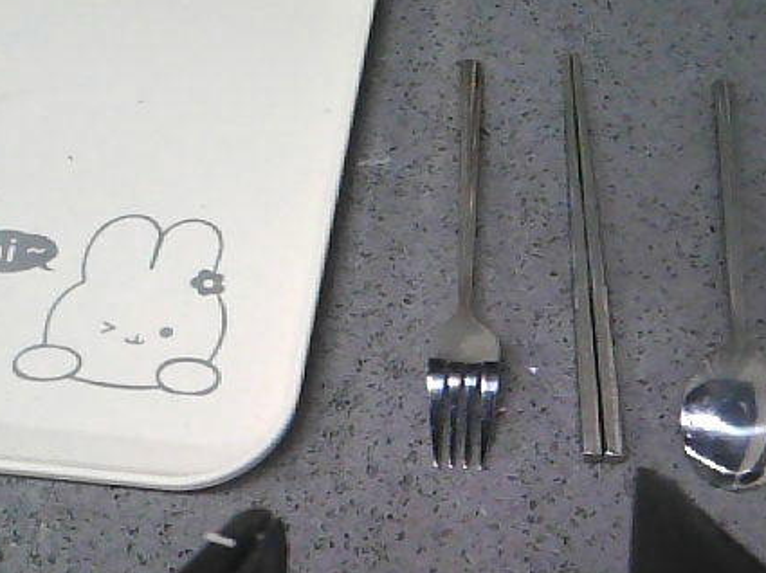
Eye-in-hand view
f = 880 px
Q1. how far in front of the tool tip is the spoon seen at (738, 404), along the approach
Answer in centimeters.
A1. 17.6

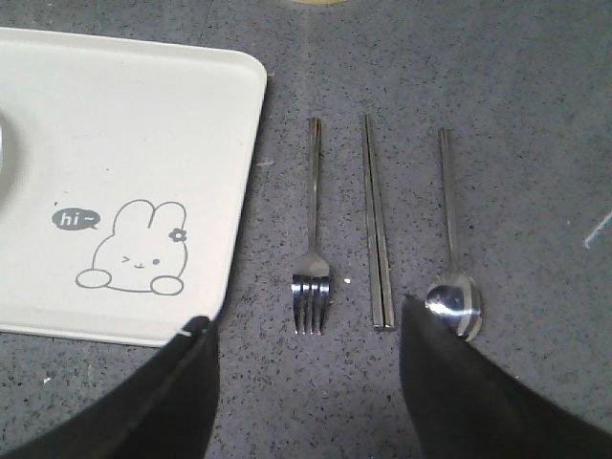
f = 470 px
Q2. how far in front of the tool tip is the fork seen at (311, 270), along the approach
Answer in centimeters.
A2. 18.0

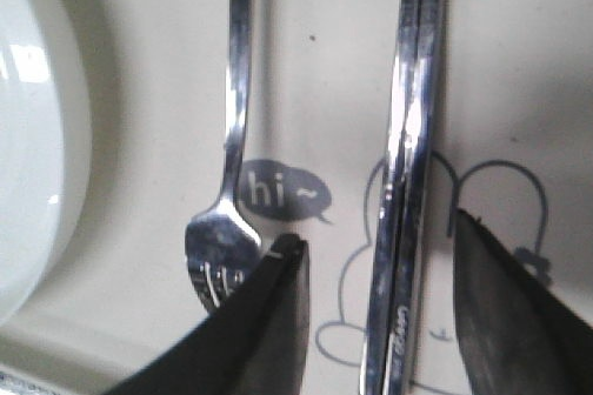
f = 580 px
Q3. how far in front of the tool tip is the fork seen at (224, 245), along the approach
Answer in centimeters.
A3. 3.9

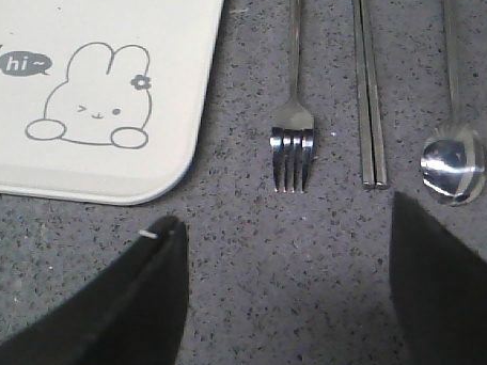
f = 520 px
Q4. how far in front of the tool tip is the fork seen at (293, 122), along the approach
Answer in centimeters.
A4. 18.8

